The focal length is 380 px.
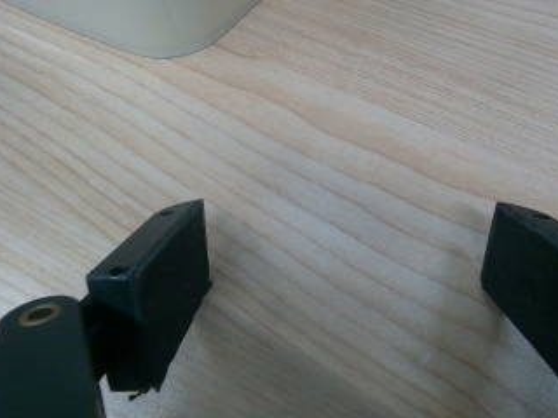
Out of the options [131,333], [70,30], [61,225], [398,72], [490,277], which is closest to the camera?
[131,333]

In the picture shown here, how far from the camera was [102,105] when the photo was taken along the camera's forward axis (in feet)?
0.454

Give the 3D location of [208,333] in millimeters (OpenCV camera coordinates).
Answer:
(-18, 32, 98)

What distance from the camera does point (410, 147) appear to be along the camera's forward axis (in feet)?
0.399

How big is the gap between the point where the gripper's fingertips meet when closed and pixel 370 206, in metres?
0.014

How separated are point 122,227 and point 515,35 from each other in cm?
16.1

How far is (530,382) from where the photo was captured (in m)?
0.087

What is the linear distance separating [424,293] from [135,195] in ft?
0.294

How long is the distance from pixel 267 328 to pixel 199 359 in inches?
0.72

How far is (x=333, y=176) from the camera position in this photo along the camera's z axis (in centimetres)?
11.8

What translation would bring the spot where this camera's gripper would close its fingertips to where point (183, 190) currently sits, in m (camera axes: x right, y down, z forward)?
(-0.047, -0.014, 0.008)

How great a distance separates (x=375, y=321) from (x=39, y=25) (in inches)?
6.85

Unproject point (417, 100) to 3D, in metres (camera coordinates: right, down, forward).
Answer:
(0.049, -0.039, 0.131)

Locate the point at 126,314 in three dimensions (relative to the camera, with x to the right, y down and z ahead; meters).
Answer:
(-0.024, 0.017, 0.062)

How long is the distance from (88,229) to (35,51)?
0.087 metres

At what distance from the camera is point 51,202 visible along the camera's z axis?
12.1cm

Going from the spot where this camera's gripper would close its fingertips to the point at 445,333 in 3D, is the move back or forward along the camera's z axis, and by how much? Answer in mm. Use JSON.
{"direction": "back", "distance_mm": 18}

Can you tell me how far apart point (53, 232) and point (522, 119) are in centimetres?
15.5

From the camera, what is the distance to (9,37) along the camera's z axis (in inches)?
6.24

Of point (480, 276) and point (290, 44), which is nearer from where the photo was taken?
point (480, 276)

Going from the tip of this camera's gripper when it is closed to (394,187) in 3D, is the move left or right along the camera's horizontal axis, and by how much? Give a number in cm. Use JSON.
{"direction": "right", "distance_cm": 1.8}

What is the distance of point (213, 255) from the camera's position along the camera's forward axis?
109 millimetres

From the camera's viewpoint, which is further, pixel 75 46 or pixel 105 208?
pixel 75 46

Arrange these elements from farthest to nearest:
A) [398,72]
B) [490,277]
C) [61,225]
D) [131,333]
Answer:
[398,72]
[61,225]
[490,277]
[131,333]

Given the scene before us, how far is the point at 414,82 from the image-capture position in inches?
5.31

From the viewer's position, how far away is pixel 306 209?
113 millimetres

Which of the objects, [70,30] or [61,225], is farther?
[70,30]
